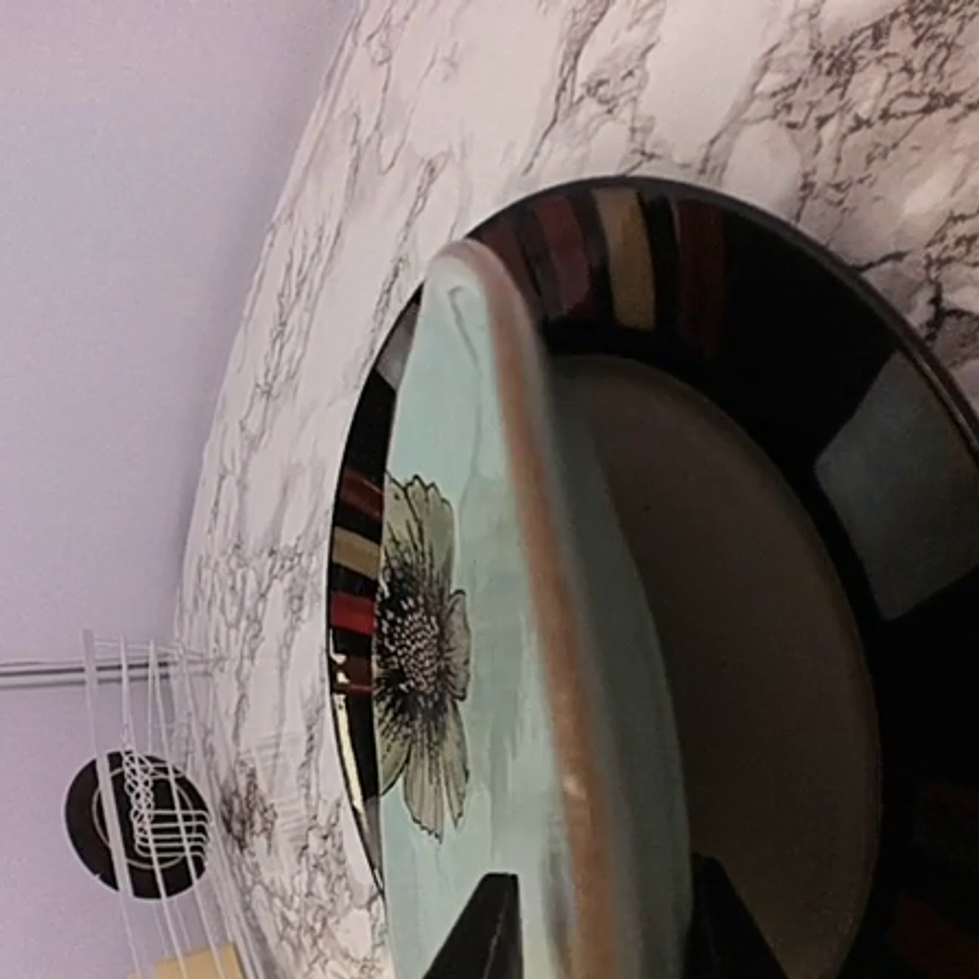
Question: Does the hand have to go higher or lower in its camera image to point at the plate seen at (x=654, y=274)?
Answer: Shift up.

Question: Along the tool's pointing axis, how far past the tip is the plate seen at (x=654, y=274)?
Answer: Looks like 2.6 in.

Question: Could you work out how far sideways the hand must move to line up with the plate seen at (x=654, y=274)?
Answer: Best guess: 0.5 in to the right.

